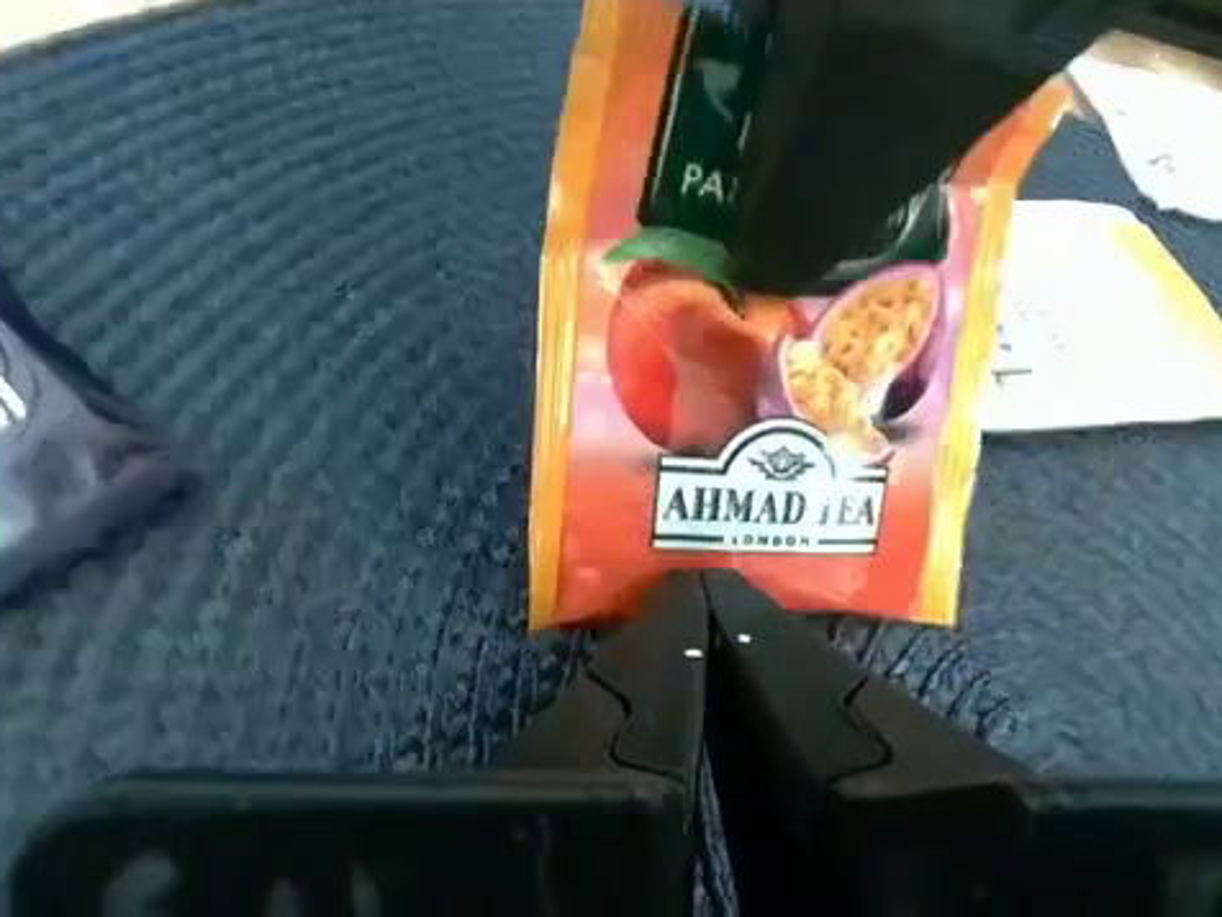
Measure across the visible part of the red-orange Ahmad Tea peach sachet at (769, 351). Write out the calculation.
True span ~ 6.0 cm
Edges: (542, 302), (974, 395)
Span in pixels = sqrt((974 - 542)**2 + (395 - 302)**2) = 442 px
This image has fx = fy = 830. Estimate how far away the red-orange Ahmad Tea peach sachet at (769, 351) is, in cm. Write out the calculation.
Depth = focal length * true span / span in pixels = 830 * 6.0 / 442 = 11.3 cm
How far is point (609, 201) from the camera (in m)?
0.099
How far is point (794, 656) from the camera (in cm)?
7.8
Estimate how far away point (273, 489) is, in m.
0.109
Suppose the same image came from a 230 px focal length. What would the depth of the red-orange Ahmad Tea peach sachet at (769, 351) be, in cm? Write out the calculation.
Depth = focal length * true span / span in pixels = 230 * 6.0 / 442 = 3.1 cm
